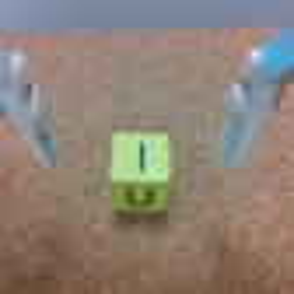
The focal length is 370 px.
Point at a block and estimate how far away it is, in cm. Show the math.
Location: (141, 176)
Endpoints: (140, 134), (140, 211)
Apparent span = 211 − 134 = 77 px
True span ≈ 4.7 cm
Depth = focal length × true span / apparent span = 370 × 4.7 / 77 = 22.6 cm
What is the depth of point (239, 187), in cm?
24.3
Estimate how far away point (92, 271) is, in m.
0.208
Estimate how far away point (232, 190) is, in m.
0.241
